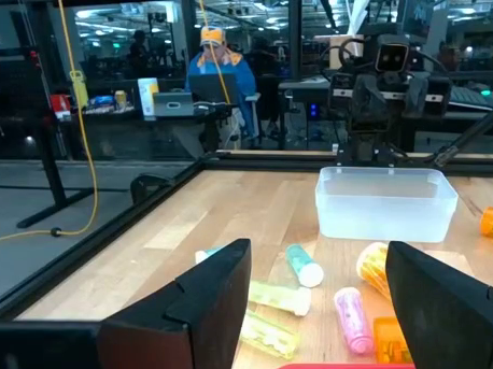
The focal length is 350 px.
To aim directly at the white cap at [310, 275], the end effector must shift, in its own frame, down.
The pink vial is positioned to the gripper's right.
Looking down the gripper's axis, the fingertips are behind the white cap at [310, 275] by 23.0 cm.
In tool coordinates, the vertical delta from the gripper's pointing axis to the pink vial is 14.6 cm down.
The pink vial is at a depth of 32.9 cm.
